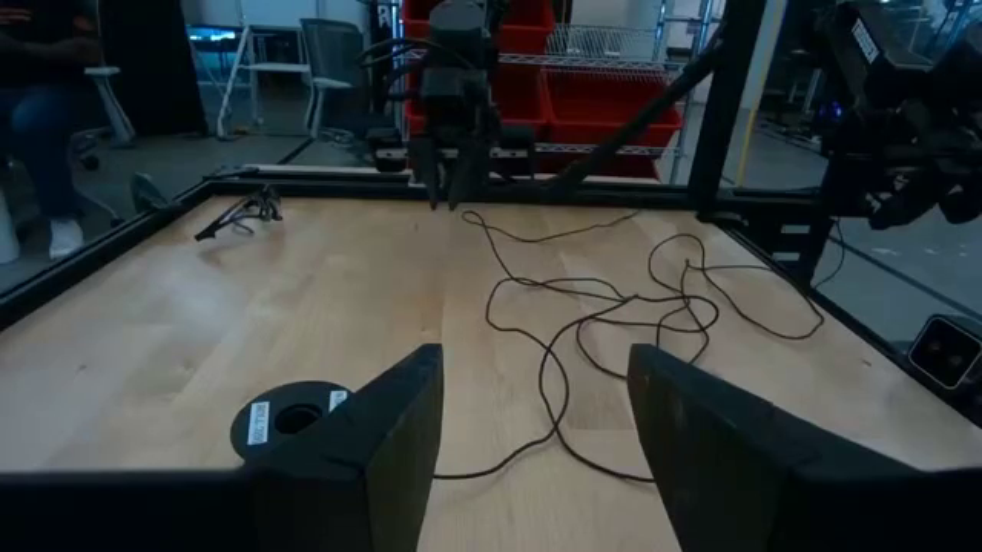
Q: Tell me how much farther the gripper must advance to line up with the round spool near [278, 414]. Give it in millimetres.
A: 139 millimetres.
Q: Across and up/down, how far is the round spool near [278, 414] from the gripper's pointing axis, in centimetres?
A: Left by 13.2 centimetres, down by 11.1 centimetres.
